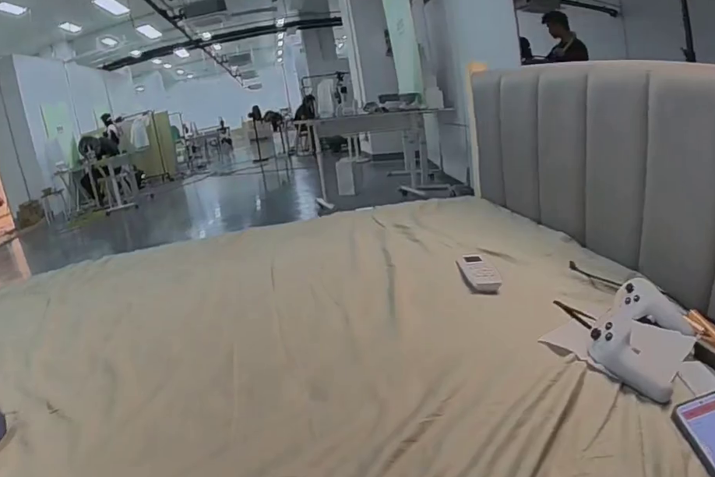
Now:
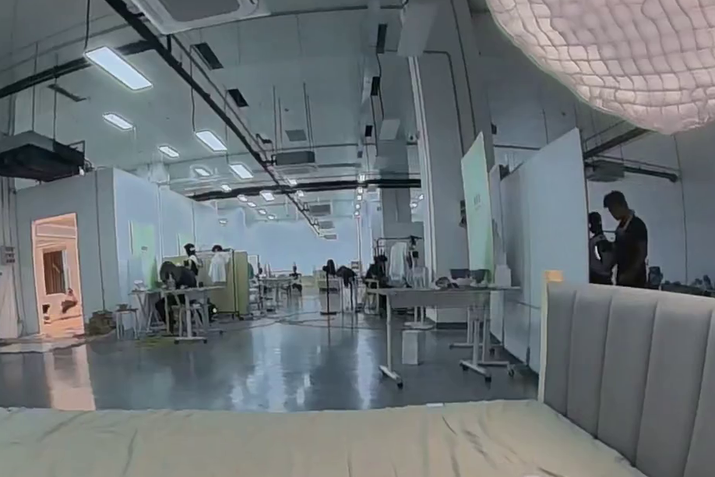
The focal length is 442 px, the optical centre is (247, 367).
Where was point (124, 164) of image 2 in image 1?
[24, 49]
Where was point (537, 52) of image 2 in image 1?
out of view
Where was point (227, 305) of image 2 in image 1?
[154, 168]
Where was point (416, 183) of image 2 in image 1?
[337, 21]
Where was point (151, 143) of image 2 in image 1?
[49, 22]
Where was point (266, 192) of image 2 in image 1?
[180, 50]
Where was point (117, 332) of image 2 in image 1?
[47, 219]
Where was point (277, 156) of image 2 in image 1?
[185, 9]
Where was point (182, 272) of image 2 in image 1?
[102, 143]
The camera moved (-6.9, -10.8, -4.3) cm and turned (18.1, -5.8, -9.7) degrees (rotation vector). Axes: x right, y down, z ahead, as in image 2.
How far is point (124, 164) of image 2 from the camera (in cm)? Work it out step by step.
In image 1: (24, 49)
Lens distortion: too large to triangulate
Depth ≈ 775.7 cm
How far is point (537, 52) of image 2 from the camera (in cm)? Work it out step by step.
In image 1: out of view, so can't triangulate
Depth ≈ 86.8 cm
